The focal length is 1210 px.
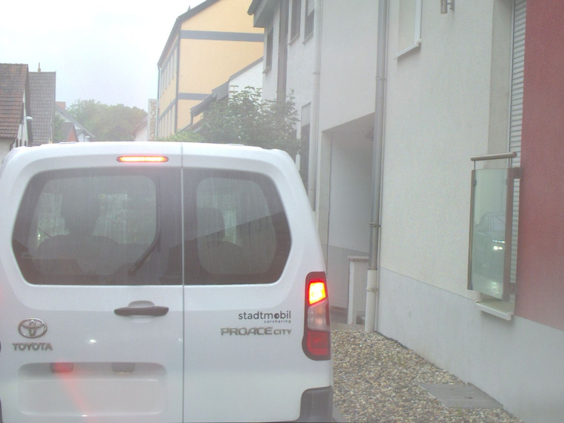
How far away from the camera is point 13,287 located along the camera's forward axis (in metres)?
5.41

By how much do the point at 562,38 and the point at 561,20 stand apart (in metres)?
0.12

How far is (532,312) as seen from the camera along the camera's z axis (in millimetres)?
8360

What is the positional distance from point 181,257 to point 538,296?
11.5 ft

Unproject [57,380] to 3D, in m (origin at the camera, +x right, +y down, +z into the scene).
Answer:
(-1.01, 0.76, 5.41)

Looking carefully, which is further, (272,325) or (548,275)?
(548,275)

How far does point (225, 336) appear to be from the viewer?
5476 mm

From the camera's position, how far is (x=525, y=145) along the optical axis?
9.24 m

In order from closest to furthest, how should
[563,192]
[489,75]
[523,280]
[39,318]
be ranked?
[39,318] < [563,192] < [523,280] < [489,75]

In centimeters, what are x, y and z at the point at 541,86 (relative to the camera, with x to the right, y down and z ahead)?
(179, -86, 833)

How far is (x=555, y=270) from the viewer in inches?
311

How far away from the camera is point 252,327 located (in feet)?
18.1

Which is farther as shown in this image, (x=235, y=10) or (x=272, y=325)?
(x=235, y=10)

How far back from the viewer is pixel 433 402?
9.20m

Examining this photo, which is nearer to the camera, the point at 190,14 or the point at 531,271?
the point at 531,271

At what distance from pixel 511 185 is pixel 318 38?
13.8 metres

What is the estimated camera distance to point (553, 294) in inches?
314

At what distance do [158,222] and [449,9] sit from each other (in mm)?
6416

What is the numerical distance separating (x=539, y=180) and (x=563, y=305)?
966mm

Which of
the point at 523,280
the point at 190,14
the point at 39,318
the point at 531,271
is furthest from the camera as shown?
the point at 190,14

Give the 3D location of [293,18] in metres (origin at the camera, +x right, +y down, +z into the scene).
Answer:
(0.25, -4.31, 27.13)

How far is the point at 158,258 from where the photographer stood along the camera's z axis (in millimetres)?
5506

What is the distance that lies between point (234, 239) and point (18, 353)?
1.10m
